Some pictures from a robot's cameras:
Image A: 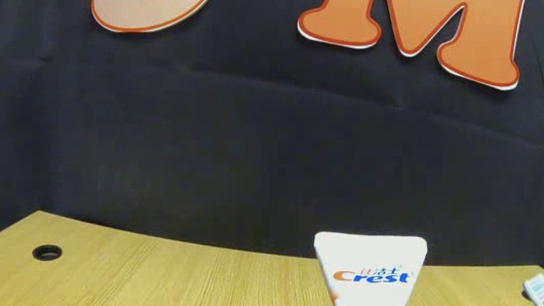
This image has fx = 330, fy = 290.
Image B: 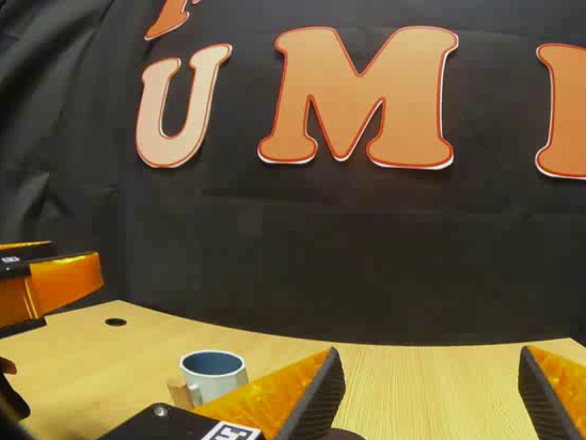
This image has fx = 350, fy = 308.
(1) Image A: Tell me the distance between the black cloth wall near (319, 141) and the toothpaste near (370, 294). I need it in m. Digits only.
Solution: 0.403
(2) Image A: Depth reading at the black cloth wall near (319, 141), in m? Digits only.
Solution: 0.504
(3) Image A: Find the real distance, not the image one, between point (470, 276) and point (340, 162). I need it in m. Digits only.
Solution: 0.362
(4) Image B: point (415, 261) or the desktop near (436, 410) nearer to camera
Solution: desktop near (436, 410)
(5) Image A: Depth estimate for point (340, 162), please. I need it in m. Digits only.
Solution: 0.510
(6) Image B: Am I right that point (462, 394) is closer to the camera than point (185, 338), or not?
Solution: yes
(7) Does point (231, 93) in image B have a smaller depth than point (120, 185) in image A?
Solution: no
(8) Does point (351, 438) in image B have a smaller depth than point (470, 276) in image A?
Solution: yes
